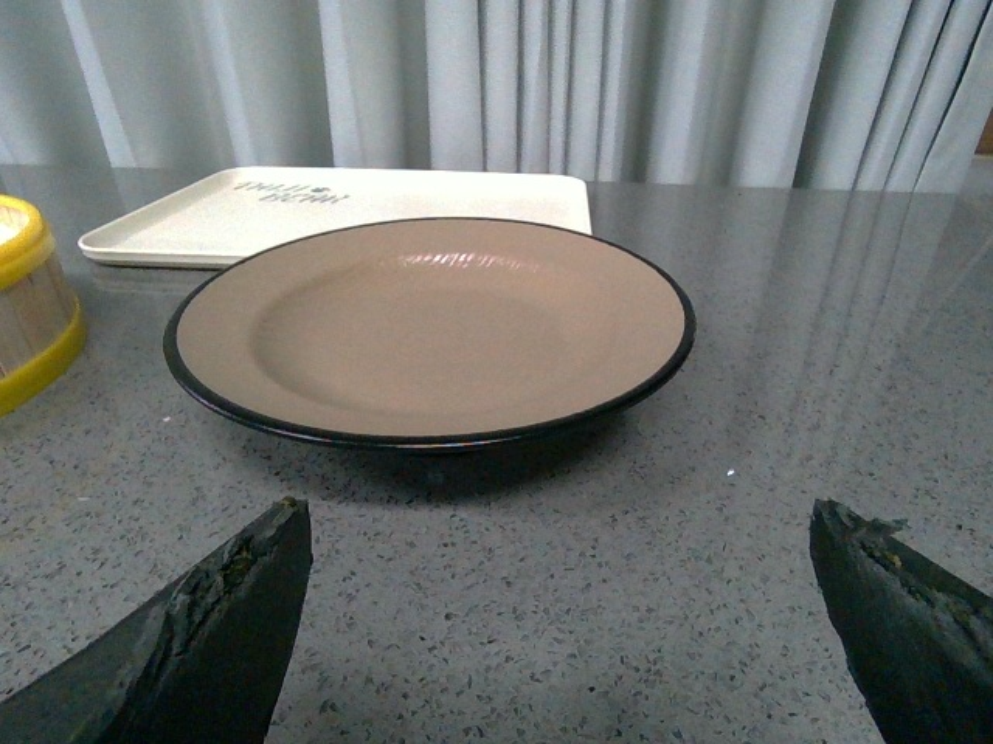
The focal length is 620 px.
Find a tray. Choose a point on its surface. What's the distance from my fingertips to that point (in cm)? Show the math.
Where the fingertips would meet: pixel (545, 518), depth ≈ 10.0 cm
Tray: pixel (334, 210), depth ≈ 57.6 cm
Forward = object depth - fingertip depth = 57.6 - 10.0 = 47.6 cm
Right of the fingertips ≈ -16.0 cm
Down from the fingertips ≈ -18.1 cm
Distance = √(forward² + right² + down²) = √(47.6² + (-16.0)² + (-18.1)²) = 53.4 cm
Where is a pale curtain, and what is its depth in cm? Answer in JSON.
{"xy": [511, 76], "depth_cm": 63.9}
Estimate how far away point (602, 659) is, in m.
0.177
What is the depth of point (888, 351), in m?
0.347
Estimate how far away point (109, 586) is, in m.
0.198
